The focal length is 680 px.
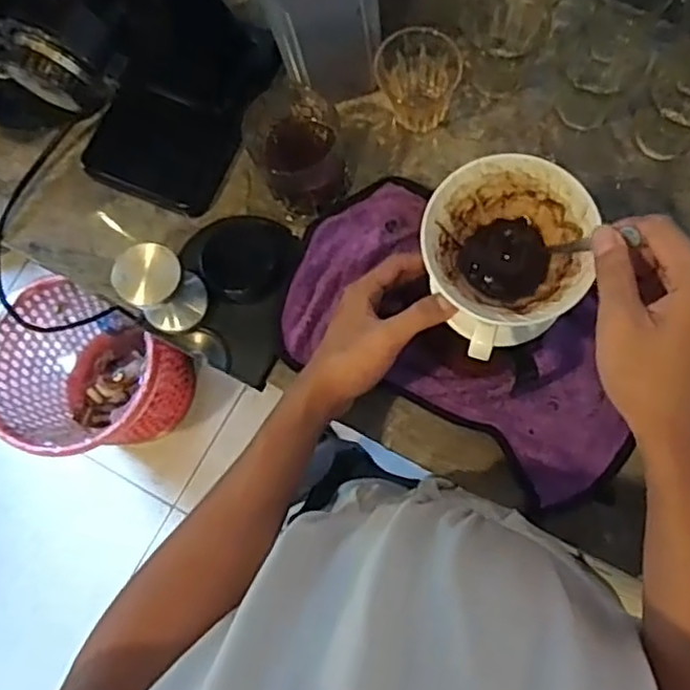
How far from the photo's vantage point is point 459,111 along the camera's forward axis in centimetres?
64.4

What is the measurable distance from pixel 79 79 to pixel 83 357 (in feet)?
3.682

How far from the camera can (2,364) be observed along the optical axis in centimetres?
135.5

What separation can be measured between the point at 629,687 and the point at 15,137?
2.291 ft

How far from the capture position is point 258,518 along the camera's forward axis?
0.477 m

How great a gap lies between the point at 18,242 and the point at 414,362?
384 millimetres

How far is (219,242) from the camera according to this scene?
0.610 meters

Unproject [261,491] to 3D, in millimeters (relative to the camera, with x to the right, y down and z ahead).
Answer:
(-53, 100, 480)

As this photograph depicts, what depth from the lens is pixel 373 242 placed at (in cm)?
61.8

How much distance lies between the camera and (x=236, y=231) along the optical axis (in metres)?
0.608

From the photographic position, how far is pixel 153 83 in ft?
2.013

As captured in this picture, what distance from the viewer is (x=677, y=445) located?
1.113 feet

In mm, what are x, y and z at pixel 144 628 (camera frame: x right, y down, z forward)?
(-113, 166, 418)

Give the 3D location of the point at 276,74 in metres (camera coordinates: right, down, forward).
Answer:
(-0.062, -0.265, 0.678)

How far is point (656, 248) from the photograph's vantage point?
356mm

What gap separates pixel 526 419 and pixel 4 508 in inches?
53.21
